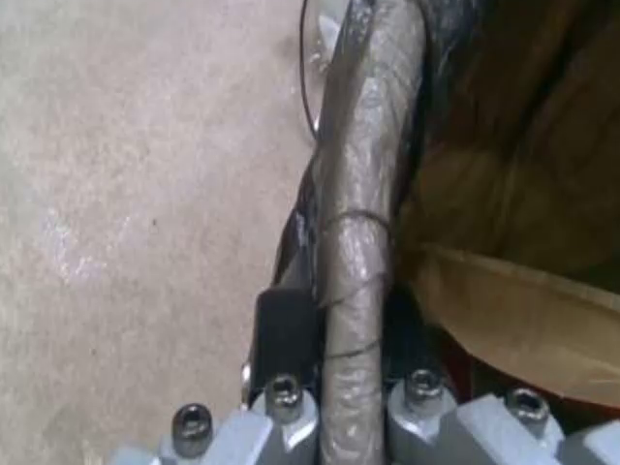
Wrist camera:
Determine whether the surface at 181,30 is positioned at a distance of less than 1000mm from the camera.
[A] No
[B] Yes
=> [B] Yes
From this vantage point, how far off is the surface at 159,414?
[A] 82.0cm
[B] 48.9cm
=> [B] 48.9cm
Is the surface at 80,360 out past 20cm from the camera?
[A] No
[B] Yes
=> [B] Yes
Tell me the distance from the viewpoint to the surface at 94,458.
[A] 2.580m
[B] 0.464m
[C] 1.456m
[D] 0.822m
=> [B] 0.464m
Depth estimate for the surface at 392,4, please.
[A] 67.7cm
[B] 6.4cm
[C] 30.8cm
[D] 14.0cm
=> [D] 14.0cm
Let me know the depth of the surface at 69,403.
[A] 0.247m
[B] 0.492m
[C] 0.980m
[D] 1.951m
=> [B] 0.492m
